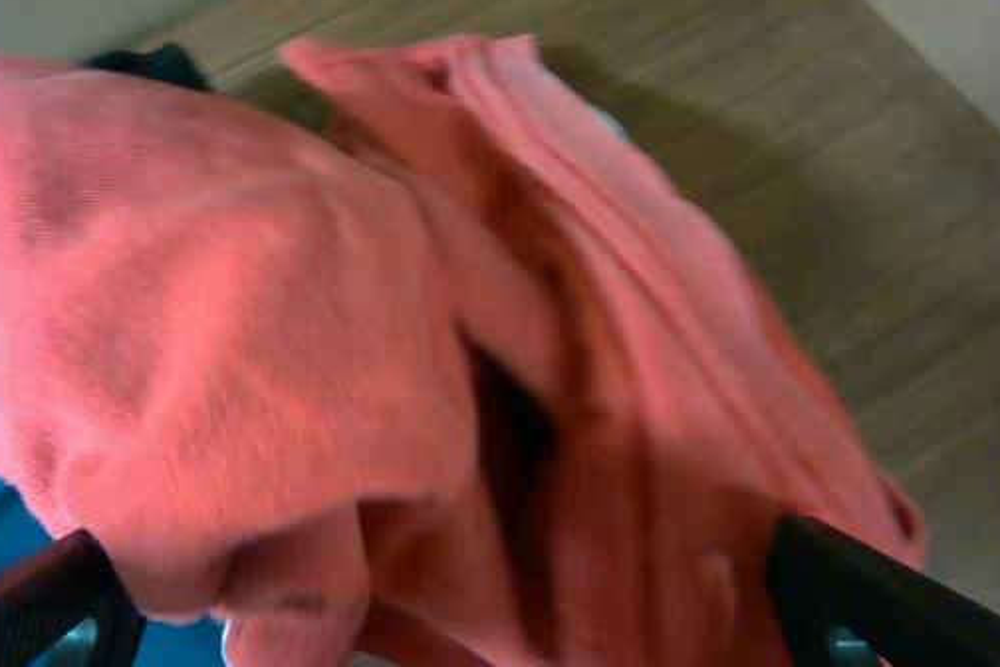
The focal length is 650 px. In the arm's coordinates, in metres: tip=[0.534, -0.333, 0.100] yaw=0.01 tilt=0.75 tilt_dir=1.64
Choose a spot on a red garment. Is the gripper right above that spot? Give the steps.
Red garment: pixel (227, 300)
Where the gripper would land: (493, 533)
Gap right in the image ≈ -0.035 m
Gap up in the image ≈ 0.033 m
Image right, in the arm's axes = (cos(yaw), sin(yaw)) = (cos(0.01), sin(0.01)) = (1.000, 0.010)
Image up, in the arm's axes = (-sin(yaw), cos(yaw)) = (-0.010, 1.000)
Move = gap right × image right + gap up × image up = -0.035 × (1.000, 0.010) + 0.033 × (-0.010, 1.000) = (-0.035, 0.033) m
Goal = tip + move = (0.534, -0.333) + (-0.035, 0.033) = (0.499, -0.300) m
Length of the move = √((-0.035)² + 0.033²) = 0.048 m
Lined up (within 0.02 m)? 0.048 ≥ 0.02, so no
